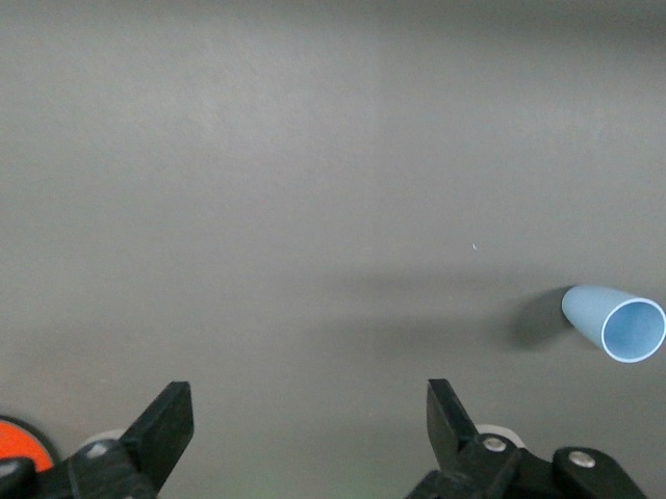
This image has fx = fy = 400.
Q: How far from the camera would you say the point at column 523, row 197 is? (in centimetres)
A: 53.4 cm.
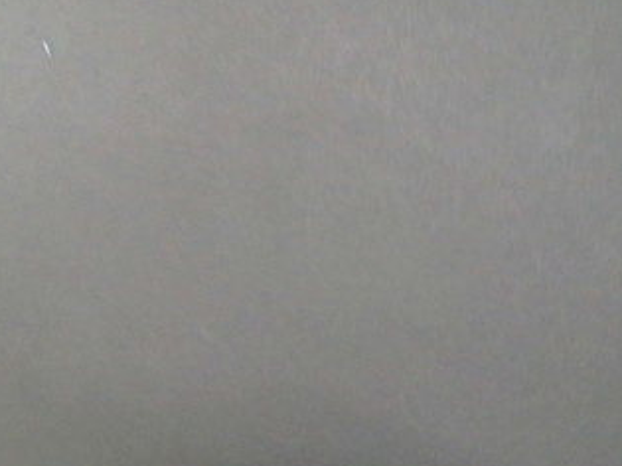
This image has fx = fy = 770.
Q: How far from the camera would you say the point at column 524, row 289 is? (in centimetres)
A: 23.1 cm.
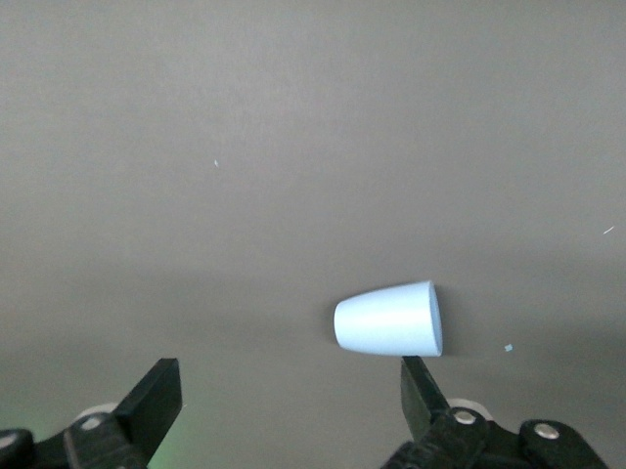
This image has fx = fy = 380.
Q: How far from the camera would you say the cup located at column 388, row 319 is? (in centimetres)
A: 38.9 cm.
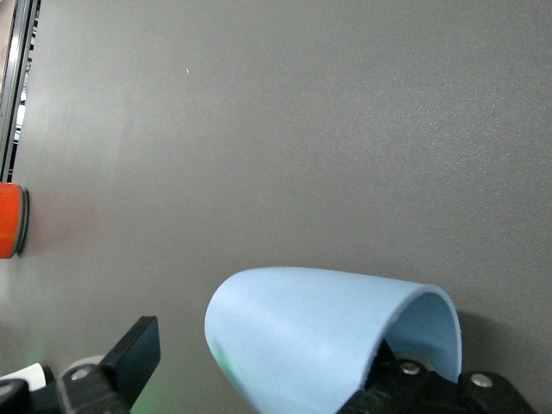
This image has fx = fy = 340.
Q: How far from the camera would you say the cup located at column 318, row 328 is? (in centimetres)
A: 11.3 cm.
